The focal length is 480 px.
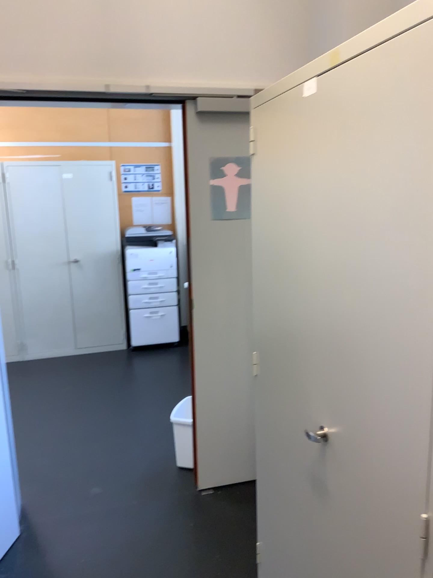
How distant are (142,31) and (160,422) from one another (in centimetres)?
243

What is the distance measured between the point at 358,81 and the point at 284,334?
0.75m

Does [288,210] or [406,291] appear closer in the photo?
[406,291]

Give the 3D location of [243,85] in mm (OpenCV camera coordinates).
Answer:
(131, -923, 2266)

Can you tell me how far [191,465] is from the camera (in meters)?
2.59

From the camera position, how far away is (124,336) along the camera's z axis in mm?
4938

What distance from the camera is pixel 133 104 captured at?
219 centimetres

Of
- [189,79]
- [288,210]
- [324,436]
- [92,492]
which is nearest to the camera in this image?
[324,436]

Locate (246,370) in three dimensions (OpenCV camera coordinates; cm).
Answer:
(16, 47, 259)

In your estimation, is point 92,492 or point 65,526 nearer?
point 65,526

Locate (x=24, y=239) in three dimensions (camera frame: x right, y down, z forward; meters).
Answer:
(-1.80, -0.41, 4.56)

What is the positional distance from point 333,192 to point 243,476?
203 cm

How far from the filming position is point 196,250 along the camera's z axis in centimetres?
236

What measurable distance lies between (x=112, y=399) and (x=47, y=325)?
1.40 metres

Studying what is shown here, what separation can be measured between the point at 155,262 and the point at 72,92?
279cm

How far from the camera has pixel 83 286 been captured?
4.79m

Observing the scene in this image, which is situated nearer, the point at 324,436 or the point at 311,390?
the point at 324,436

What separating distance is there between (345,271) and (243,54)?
1.56m

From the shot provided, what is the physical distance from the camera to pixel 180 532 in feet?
7.44

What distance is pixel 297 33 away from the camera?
2291 millimetres

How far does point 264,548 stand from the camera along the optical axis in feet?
6.31

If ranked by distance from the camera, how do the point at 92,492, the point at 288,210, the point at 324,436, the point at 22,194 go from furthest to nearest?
1. the point at 22,194
2. the point at 92,492
3. the point at 288,210
4. the point at 324,436

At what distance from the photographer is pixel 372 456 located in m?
1.04
